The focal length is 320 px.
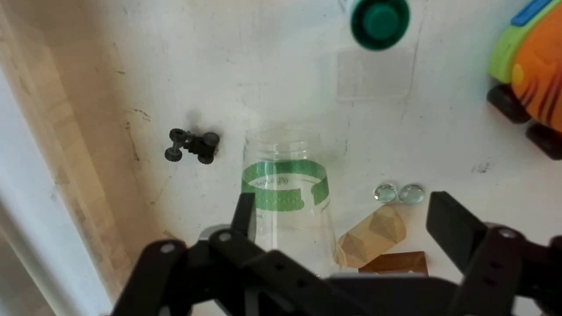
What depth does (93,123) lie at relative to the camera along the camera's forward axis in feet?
0.864

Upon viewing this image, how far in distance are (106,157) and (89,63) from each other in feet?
0.271

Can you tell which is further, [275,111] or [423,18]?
[275,111]

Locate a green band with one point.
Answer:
(281, 199)

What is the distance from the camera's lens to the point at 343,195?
10.94 inches

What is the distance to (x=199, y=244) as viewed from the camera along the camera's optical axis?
0.394 feet

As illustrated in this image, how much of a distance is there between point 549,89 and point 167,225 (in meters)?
0.312

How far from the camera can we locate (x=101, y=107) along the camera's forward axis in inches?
10.04

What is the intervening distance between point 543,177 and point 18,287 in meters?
0.413

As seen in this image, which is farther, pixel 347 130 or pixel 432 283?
pixel 347 130

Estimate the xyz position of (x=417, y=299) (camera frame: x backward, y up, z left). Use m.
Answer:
(-0.087, -0.038, -0.036)

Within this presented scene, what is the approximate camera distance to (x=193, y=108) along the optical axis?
9.78 inches

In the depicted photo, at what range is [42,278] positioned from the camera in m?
0.263

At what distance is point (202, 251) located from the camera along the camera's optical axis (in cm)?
11.5

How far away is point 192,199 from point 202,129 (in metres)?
0.075

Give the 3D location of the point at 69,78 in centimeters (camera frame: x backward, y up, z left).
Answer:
(-24.4, 6.2, 16.2)

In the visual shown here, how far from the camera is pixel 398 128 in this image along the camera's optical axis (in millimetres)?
241
